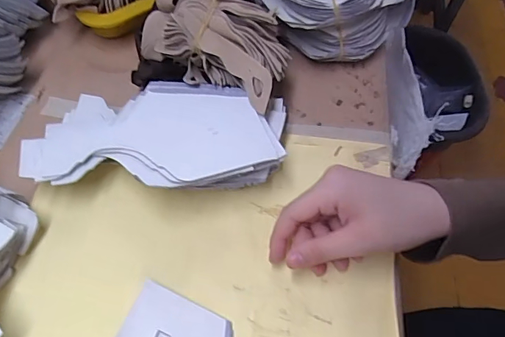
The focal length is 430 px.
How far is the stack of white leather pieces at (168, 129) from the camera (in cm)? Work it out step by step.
Endpoints: (21, 144), (286, 153)
Real size ≈ 23.8 cm
Size in the image = √((286 - 21)² + (153 - 144)²) = 265 px
Depth = focal length · real size / size in the image = 430 · 23.8 / 265 = 38.6 cm
